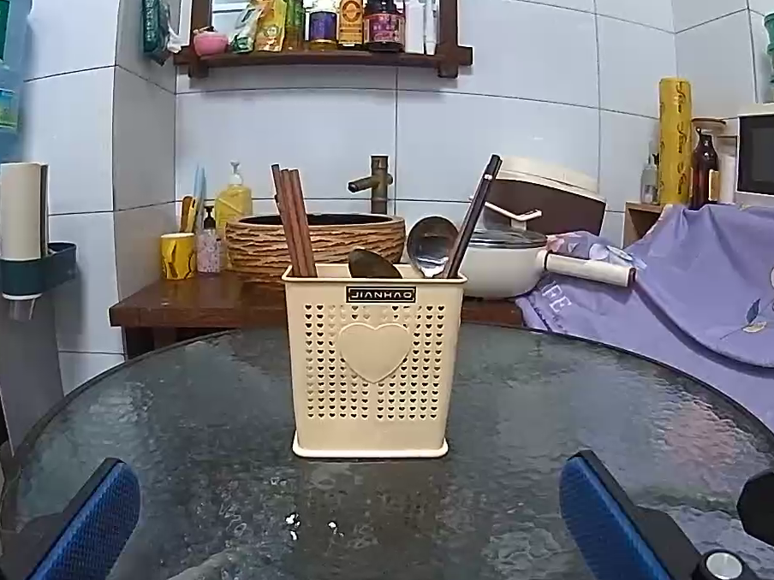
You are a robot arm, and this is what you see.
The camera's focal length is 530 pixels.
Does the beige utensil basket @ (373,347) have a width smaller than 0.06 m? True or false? false
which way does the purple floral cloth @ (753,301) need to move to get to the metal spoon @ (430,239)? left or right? left
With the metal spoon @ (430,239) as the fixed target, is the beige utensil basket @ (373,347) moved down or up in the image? up
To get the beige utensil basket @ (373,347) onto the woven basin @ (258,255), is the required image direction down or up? up
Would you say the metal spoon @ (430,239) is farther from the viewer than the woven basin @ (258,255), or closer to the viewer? closer
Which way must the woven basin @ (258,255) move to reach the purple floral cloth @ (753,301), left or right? right
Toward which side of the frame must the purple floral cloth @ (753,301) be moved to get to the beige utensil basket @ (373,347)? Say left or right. left
